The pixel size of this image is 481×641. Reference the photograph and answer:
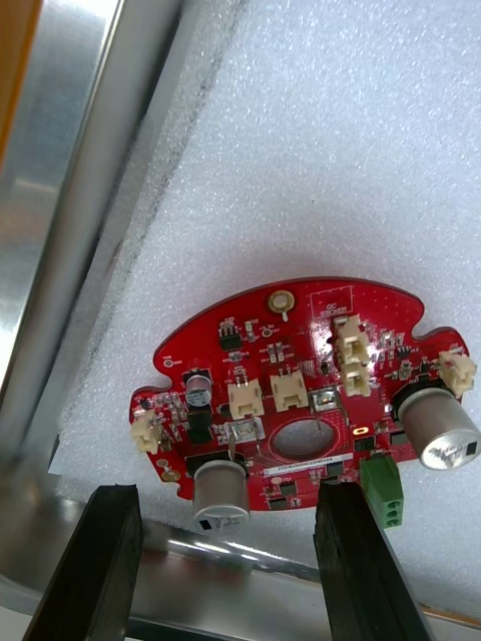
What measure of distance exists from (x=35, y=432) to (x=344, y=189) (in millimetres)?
105

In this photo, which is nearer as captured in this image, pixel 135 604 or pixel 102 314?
pixel 102 314

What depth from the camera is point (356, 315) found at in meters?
0.092

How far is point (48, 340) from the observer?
0.092 m

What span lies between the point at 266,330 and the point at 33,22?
71 mm

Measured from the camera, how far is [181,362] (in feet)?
0.317

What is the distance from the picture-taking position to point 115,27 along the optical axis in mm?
61

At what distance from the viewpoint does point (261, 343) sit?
0.095 meters

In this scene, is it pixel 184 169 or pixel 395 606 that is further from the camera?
pixel 184 169

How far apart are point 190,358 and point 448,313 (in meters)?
0.072

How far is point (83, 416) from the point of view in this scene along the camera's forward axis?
4.53 inches

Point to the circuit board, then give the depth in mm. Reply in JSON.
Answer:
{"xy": [302, 421], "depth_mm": 111}

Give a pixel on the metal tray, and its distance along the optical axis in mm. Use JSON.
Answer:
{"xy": [60, 201], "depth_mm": 72}

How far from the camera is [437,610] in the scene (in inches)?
6.52

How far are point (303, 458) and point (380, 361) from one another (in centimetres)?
4.2

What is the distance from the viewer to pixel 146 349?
10.7 cm

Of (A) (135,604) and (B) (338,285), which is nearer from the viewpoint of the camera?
(B) (338,285)

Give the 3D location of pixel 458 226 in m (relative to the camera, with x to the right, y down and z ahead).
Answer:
(0.057, -0.021, 0.098)

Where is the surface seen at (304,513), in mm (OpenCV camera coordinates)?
(26, 72, 139)
